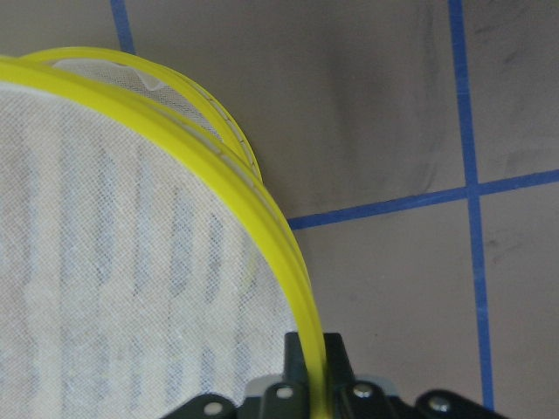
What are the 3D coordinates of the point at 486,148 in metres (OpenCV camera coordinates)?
(0.158, -0.045, 0.314)

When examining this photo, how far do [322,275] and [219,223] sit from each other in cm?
19.7

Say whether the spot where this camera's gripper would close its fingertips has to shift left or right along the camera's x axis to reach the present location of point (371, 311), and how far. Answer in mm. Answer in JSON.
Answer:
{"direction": "right", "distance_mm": 62}

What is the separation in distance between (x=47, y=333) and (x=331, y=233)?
0.702ft

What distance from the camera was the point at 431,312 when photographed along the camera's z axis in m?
0.340

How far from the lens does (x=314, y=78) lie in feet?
0.987

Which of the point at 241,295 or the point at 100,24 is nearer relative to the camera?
the point at 241,295

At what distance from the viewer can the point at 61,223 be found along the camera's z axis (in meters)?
0.149

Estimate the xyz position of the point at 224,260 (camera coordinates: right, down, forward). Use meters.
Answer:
(-0.023, 0.020, 0.152)

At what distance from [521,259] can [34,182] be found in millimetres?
346

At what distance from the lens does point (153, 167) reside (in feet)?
0.472

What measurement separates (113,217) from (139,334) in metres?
0.047

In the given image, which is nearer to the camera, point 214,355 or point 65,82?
point 65,82

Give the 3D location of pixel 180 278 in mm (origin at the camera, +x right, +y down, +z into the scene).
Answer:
(-40, 28, 154)

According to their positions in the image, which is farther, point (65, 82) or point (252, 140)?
point (252, 140)

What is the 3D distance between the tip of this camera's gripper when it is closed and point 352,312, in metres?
0.187

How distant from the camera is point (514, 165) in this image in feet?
1.042

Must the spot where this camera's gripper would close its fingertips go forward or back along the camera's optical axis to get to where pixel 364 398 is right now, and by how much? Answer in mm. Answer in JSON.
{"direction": "back", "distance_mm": 50}

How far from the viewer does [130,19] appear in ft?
0.950

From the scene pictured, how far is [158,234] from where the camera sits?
0.151 m

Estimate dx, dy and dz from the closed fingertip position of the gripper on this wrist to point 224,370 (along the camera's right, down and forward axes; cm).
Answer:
(-3.5, 0.5, 0.1)

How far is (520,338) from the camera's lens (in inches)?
13.66

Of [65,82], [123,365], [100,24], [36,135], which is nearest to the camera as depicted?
[65,82]

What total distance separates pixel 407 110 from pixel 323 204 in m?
0.096

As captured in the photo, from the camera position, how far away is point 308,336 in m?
0.125

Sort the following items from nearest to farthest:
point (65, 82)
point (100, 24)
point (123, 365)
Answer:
point (65, 82) < point (123, 365) < point (100, 24)

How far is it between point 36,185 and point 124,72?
0.107m
